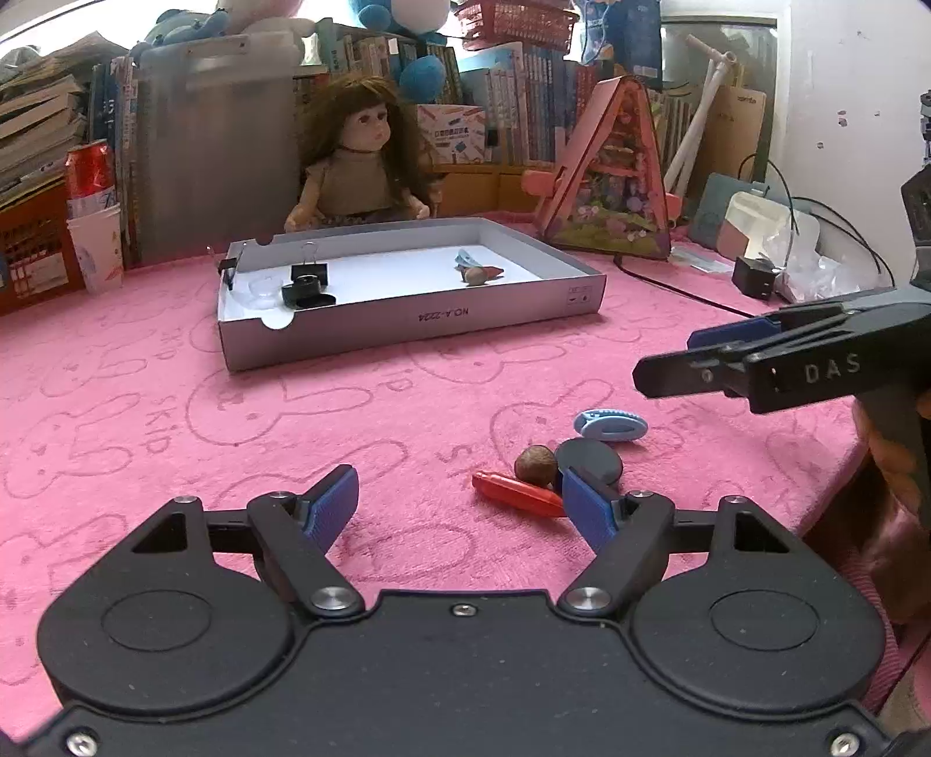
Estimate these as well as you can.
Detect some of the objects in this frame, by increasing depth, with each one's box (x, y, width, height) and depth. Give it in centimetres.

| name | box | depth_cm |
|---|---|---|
| red crayon | [472, 471, 94, 47] | 17.0 |
| brown nut | [514, 445, 44, 43] | 17.9 |
| black round disc | [555, 437, 68, 49] | 19.3 |
| light blue hair clip | [573, 409, 75, 33] | 21.0 |
| black binder clip | [218, 257, 20, 34] | 32.9 |
| black binder clip | [292, 241, 37, 46] | 36.9 |
| shallow cardboard box | [218, 218, 388, 153] | 39.6 |
| brown nut | [464, 267, 24, 19] | 40.0 |
| black power adapter | [732, 256, 47, 44] | 45.9 |
| translucent plastic bin | [137, 33, 163, 231] | 46.9 |
| brown-haired doll | [285, 75, 147, 157] | 48.5 |

